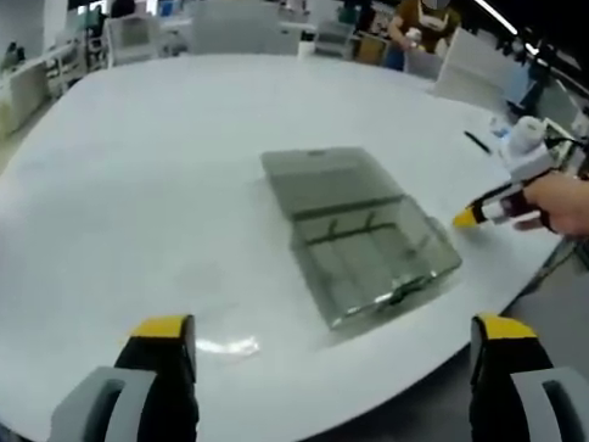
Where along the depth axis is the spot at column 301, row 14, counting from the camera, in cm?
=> 290 centimeters
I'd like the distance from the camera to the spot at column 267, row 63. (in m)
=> 0.84 meters
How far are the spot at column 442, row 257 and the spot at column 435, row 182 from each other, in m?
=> 0.22 meters
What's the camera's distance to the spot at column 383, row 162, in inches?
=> 17 inches
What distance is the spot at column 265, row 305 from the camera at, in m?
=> 0.24 meters
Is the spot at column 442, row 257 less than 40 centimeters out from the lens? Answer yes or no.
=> Yes
